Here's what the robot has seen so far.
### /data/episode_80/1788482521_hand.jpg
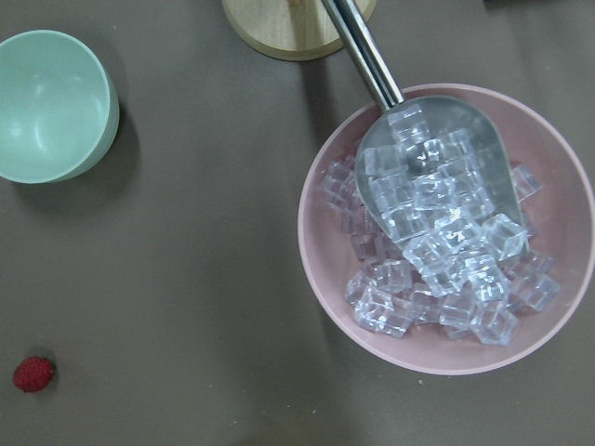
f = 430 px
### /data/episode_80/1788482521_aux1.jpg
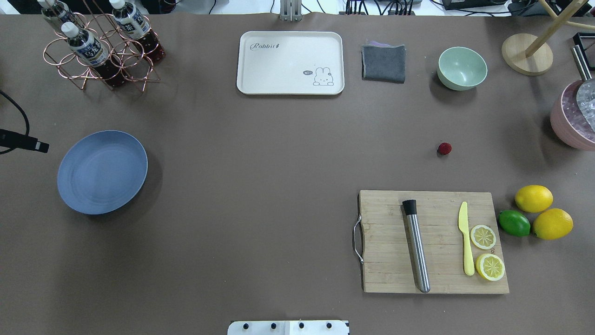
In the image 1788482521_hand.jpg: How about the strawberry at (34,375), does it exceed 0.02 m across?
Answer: yes
